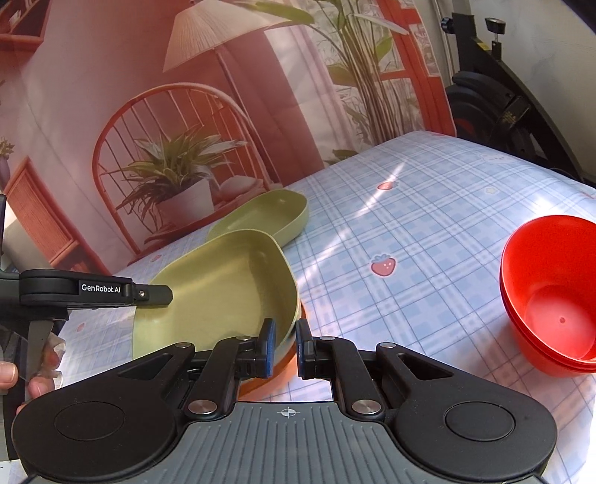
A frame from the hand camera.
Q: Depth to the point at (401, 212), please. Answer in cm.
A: 31.0 cm
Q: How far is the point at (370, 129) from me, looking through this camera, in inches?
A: 23.7 in
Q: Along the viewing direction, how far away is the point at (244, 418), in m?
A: 0.053 m
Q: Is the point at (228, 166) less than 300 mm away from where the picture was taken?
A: No
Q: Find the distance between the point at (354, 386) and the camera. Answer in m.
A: 0.064 m
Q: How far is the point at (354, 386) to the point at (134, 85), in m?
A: 0.670 m
